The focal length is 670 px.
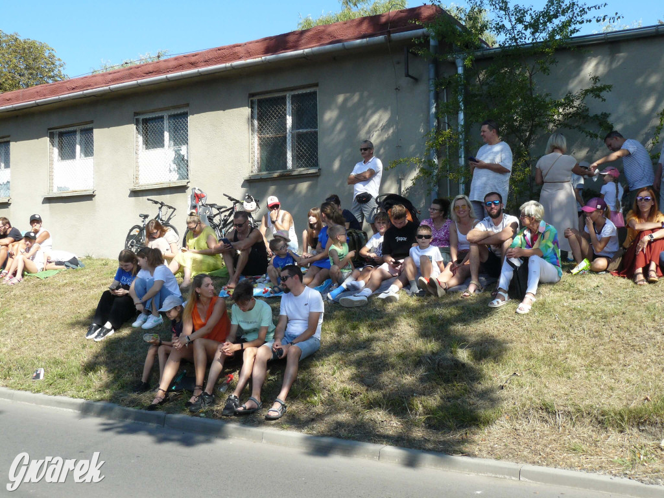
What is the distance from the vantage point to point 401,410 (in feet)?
22.3

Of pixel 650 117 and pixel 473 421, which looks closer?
pixel 473 421

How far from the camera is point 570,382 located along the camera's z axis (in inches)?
254

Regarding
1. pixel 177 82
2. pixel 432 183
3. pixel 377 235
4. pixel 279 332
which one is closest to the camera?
pixel 279 332

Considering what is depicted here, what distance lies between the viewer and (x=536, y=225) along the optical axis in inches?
335

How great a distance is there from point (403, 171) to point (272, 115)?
3.55 metres

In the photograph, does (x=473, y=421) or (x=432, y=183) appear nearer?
(x=473, y=421)

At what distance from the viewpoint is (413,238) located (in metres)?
10.0

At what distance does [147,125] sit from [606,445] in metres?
13.5

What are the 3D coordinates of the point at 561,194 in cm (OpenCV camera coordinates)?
(336, -80, 976)

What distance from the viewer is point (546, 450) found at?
5676 mm

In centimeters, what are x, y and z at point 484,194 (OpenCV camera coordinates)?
(228, -82, 999)

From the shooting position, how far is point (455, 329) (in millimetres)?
7824

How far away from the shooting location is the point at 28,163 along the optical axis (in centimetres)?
1802

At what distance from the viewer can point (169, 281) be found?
10383mm

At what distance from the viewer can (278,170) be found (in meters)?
14.3

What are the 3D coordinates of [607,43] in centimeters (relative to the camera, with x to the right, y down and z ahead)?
(467, -348, 1128)

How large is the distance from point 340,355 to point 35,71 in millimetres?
32914

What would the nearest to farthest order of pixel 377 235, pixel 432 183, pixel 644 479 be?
pixel 644 479 → pixel 377 235 → pixel 432 183

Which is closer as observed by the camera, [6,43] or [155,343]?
[155,343]

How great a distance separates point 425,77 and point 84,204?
9412 mm

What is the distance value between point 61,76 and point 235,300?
109 ft

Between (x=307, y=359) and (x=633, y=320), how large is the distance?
3.70 m
